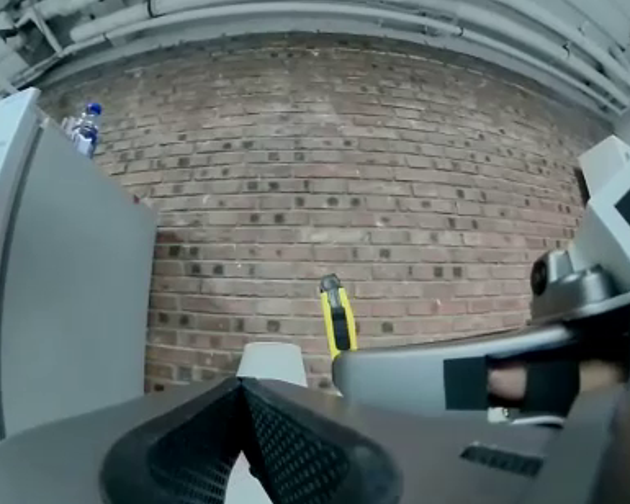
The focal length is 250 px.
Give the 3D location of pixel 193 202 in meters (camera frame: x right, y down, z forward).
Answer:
(-0.419, -0.182, 0.787)

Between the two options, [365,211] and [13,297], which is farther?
[365,211]

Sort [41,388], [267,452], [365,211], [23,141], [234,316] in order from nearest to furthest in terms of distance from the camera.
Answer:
[267,452] → [23,141] → [41,388] → [234,316] → [365,211]

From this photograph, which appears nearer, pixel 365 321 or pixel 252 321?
pixel 252 321

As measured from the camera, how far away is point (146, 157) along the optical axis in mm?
794

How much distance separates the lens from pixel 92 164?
1.189 feet

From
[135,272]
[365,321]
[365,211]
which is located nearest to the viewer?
[135,272]

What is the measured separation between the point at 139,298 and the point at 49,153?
46.8 centimetres

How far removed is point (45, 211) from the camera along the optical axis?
9.73 inches

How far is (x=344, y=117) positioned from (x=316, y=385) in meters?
0.98

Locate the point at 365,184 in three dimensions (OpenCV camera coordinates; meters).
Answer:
(0.185, -0.239, 0.894)

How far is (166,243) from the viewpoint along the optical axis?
74.4 centimetres

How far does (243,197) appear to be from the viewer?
0.82m

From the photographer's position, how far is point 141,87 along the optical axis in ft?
2.82

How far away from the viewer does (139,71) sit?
0.88 meters

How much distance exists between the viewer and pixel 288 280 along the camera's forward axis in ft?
2.57

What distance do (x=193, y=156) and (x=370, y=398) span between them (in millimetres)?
965

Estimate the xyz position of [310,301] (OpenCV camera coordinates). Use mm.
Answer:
(-12, 157, 782)

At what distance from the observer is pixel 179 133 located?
2.738 feet

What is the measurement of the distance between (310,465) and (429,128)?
3.957ft

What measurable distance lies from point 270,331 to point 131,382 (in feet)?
1.47

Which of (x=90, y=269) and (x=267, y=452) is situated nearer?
(x=267, y=452)

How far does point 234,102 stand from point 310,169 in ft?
1.46
